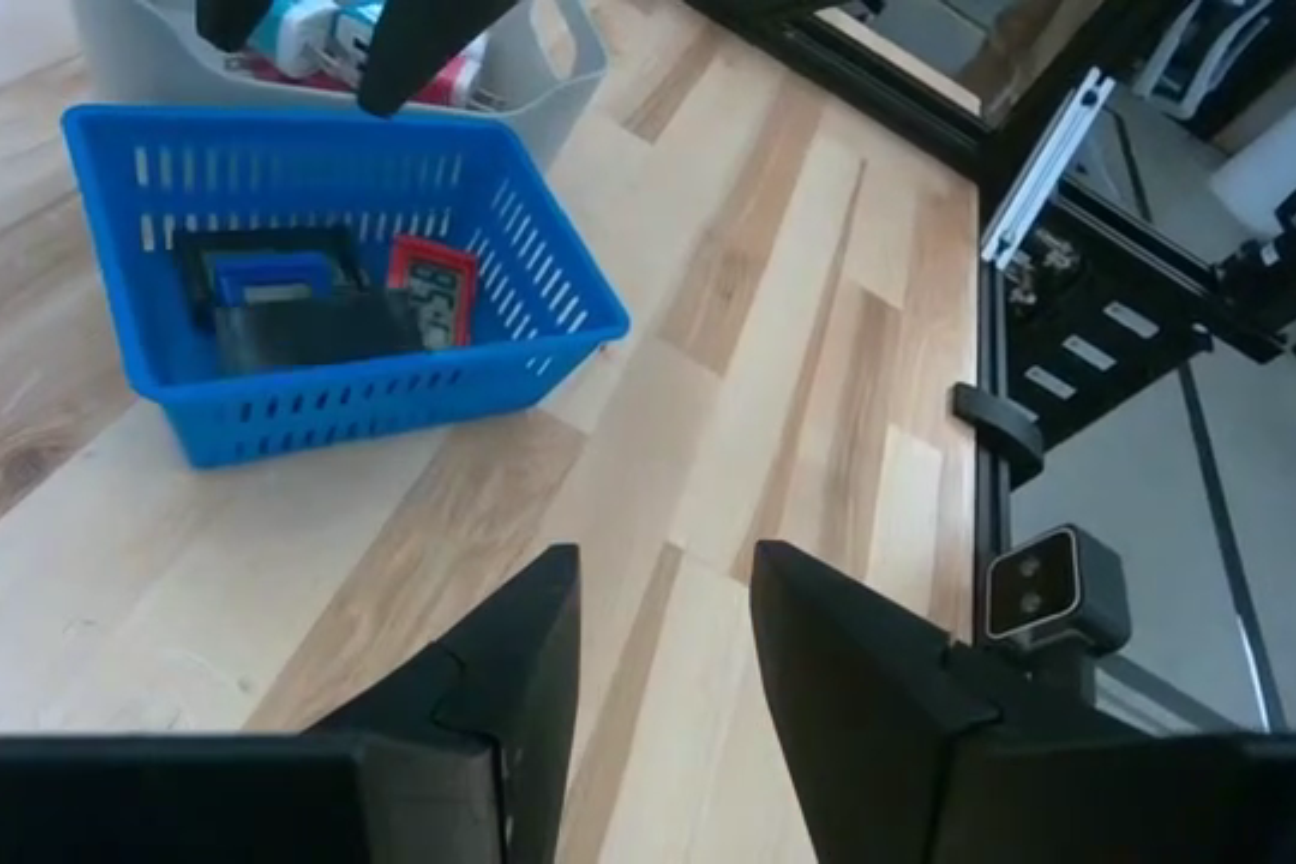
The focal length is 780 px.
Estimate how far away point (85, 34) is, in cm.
25.1
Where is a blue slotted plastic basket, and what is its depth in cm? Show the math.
Location: (198, 169)
Endpoints: (109, 294), (560, 209)
Span in pixels = √((560 - 109)² + (294 - 209)²) = 459 px
True span ≈ 15.2 cm
Depth = focal length × true span / span in pixels = 780 × 15.2 / 459 = 25.8 cm
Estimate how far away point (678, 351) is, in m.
0.364
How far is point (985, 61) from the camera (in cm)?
217.9
